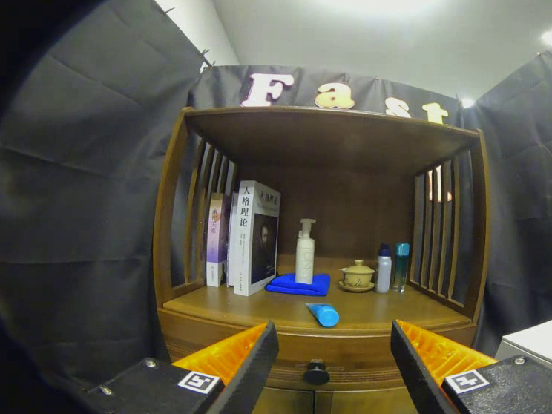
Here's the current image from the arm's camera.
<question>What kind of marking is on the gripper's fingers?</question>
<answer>Each finger has a black-and-white square marker on it.</answer>
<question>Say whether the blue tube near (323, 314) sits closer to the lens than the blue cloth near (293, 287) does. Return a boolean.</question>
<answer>True</answer>
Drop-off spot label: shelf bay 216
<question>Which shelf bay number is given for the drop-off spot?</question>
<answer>Bay 216</answer>
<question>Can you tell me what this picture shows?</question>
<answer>A two-fingered gripper with orange pads faces a wooden cabinet holding books, bottles, a blue cloth, a lidded bowl and a blue tube, with dark fabric behind it.</answer>
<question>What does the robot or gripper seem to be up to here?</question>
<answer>Reaching toward items on a shelf</answer>
